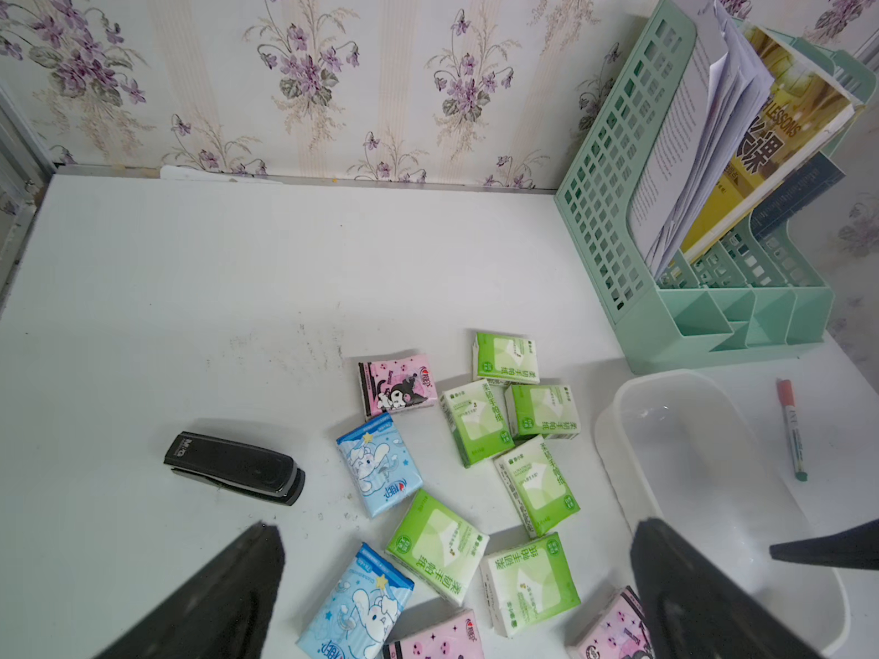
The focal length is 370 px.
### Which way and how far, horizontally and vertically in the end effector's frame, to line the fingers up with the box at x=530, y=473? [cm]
7.1 centimeters to the right; 20.3 centimeters down

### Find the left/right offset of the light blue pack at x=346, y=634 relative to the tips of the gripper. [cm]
8.3 centimeters to the left

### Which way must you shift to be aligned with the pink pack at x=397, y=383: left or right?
Left

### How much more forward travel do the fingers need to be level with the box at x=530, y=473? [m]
~0.208 meters

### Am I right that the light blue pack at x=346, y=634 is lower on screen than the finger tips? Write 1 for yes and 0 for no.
1

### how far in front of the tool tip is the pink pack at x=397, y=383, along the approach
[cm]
~25.2 centimeters

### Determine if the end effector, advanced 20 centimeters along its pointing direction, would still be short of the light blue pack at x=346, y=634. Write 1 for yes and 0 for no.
0

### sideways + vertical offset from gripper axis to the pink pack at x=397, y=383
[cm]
6.3 centimeters to the left; 13.1 centimeters down

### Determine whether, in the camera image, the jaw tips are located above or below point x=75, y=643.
Above

